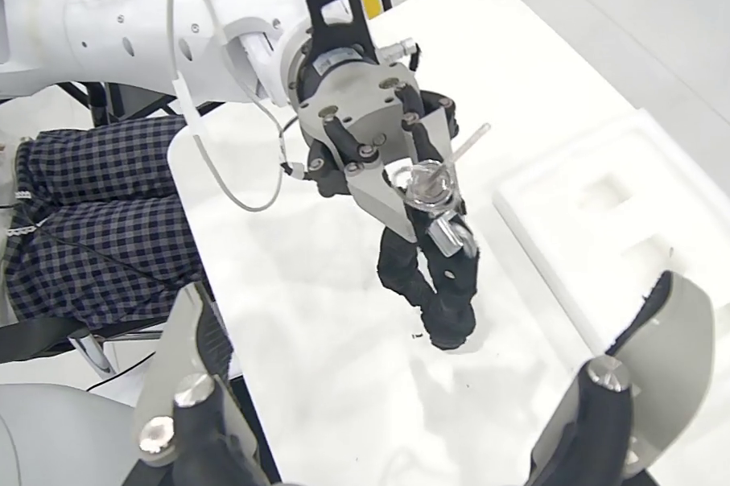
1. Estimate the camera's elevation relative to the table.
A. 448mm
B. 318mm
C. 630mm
A. 448mm
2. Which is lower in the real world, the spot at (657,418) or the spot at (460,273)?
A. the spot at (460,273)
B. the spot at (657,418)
A. the spot at (460,273)
